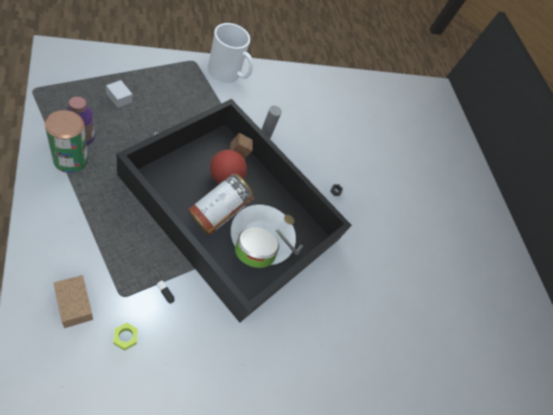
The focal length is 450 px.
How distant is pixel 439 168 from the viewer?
1223 mm

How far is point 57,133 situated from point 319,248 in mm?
534

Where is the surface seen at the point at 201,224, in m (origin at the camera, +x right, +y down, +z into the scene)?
(-0.142, 0.032, 0.854)

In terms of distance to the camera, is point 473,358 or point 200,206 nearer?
point 200,206

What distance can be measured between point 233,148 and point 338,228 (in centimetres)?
28.8

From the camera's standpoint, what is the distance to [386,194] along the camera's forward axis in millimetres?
1123

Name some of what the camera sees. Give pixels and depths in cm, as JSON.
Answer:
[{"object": "cube", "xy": [242, 145], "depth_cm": 97.4}, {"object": "can", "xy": [221, 204], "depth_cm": 86.3}, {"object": "box", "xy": [73, 301], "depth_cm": 75.4}]

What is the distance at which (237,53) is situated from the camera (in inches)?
42.49

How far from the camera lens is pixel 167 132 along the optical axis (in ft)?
3.069

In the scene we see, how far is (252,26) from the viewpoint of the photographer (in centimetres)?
267.8

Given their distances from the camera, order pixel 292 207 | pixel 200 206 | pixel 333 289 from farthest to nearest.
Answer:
pixel 292 207, pixel 333 289, pixel 200 206

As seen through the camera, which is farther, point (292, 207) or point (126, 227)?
point (292, 207)

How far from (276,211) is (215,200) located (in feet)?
0.540

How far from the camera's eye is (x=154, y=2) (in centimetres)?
254.1

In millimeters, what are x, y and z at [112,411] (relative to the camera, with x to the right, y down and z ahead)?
(-265, 329, 726)

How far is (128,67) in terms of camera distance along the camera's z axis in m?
1.092

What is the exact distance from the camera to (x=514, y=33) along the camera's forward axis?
1.208 m

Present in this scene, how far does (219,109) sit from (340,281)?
463 mm
